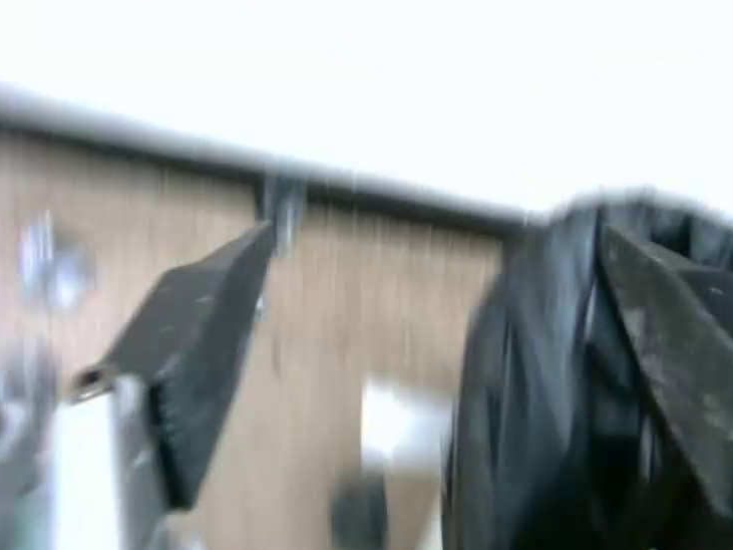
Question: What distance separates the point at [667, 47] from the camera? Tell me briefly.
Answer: That's 16.2 in.

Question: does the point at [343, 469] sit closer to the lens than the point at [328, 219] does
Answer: Yes.

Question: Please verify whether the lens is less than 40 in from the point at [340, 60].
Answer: Yes.

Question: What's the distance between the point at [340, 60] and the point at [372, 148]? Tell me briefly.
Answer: ~3.4 in

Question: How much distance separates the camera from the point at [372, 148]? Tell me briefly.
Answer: Looks like 20.6 in.

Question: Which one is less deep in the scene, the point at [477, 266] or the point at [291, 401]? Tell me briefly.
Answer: Going with the point at [291, 401].

